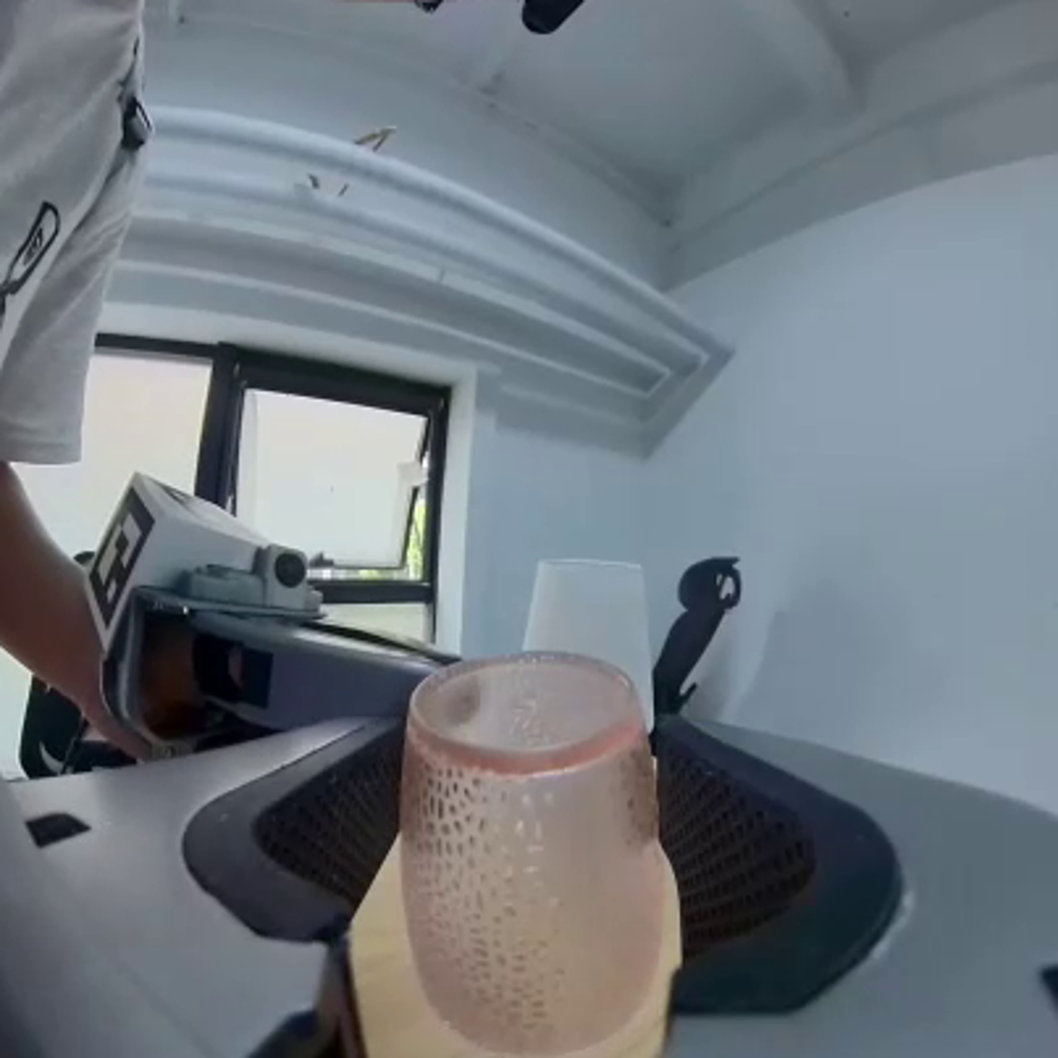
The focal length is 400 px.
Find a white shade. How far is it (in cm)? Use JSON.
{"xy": [589, 605], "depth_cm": 36.8}
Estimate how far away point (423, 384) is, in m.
1.656
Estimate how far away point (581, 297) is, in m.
1.383
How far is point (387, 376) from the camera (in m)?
1.571
